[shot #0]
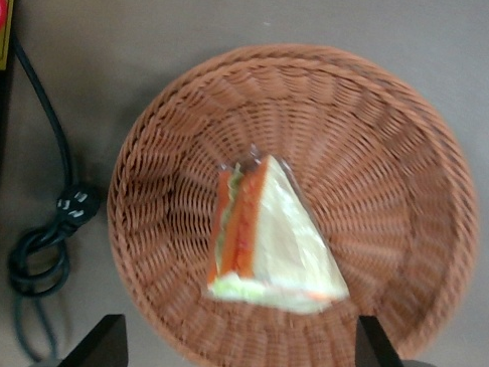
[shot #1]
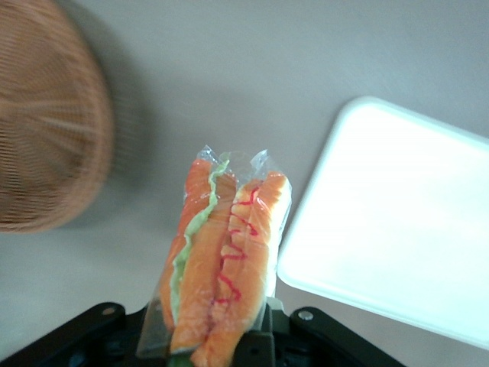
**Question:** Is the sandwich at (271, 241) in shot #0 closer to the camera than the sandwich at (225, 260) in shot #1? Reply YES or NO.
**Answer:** NO

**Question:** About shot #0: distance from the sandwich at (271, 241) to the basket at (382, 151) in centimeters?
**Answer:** 13.4 centimetres

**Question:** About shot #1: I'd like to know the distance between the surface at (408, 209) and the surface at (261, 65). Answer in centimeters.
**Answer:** 25.2 centimetres

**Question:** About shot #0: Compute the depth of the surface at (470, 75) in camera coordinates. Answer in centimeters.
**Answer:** 30.4 centimetres

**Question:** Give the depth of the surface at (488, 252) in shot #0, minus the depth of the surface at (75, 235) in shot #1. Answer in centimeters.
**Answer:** -9.3 centimetres

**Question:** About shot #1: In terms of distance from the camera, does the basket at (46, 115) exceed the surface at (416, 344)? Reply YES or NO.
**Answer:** NO

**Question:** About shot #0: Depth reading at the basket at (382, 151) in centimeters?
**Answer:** 32.2 centimetres

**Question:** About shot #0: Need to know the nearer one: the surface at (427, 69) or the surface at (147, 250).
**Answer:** the surface at (427, 69)

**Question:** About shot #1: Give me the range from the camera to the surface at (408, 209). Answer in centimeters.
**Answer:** 37.1 centimetres

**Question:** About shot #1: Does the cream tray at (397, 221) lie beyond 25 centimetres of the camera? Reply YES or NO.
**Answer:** YES

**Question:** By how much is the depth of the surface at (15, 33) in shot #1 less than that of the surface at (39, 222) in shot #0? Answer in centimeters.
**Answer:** 9.0 centimetres

